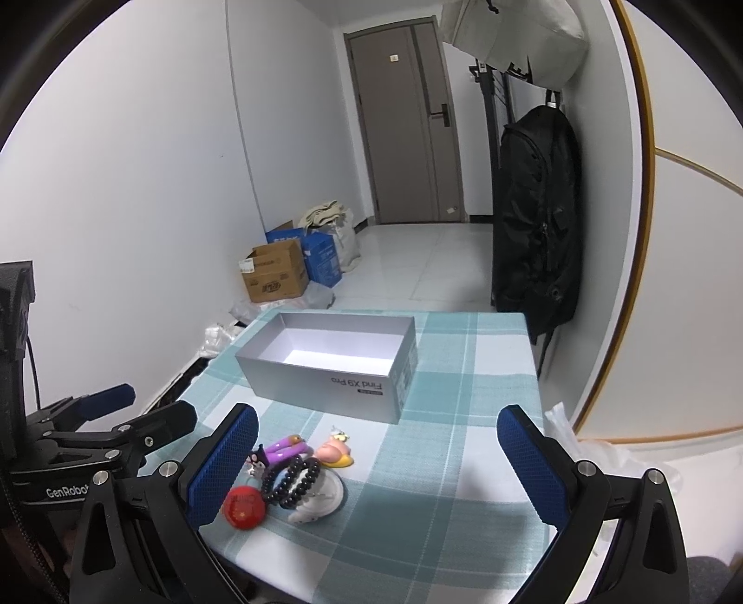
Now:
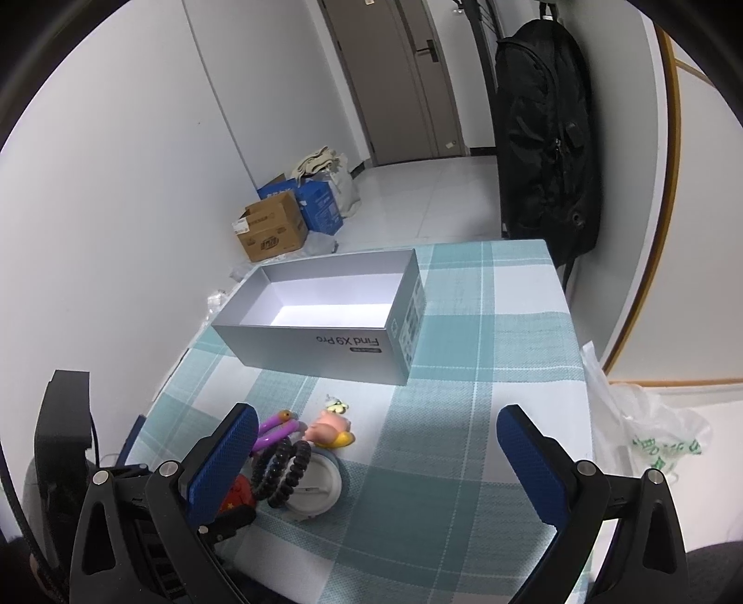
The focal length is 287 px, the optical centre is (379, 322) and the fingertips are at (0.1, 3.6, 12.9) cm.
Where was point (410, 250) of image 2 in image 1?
[410, 317]
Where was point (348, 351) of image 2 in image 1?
[355, 392]
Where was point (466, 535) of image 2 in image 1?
[441, 538]
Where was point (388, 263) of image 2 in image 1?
[391, 326]
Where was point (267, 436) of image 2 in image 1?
[279, 453]
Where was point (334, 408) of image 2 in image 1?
[338, 437]
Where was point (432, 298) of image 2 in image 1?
[423, 357]
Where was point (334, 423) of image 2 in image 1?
[338, 447]
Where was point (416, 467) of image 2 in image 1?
[401, 485]
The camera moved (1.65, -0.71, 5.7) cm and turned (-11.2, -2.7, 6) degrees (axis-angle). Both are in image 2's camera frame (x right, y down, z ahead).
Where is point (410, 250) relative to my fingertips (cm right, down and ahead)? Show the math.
Same point in image 1: (410, 317)
Lens distortion: too large to triangulate
Depth ≈ 24.0 cm
Right of the camera ≈ 2.7 cm
Down from the camera ≈ -6.2 cm
From the fingertips = (right, down, depth) − fingertips = (2.7, -6.2, 24.0) − (0.1, 3.6, 12.9) = (2.6, -9.8, 11.1) cm
Is that point where the fingertips would close? no
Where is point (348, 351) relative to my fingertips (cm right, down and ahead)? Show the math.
Same point in image 1: (355, 392)
Lens distortion: small
Corrected for the turn = (355, 392) rotated by (11.2, 2.7, -6) degrees = (373, 336)
Parallax in x = 373 − 348 = 25 px
Pixels from centre = 373 − 379 = -6 px
Depth = (focal length × move right − pixels from centre × move ahead) ÷ parallax = (287 × 1.65 − (-6) × 5.7) ÷ 25 = (473.55 − (-34.2)) ÷ 25 = 507.75 ÷ 25 = 20.3 cm
Right of the camera = (x − centre x) × depth ÷ focal length = (348 − 379) × 20.3 ÷ 287 = -2.2 cm
Down from the camera = (y − centre y) × depth ÷ focal length = (351 − 322) × 20.3 ÷ 287 = 2.1 cm
From the fingertips = (right, down, depth) − fingertips = (-2.2, 2.1, 20.3) − (0.1, 3.6, 12.9) = (-2.3, -1.5, 7.4) cm
Is that point where the fingertips would close? no
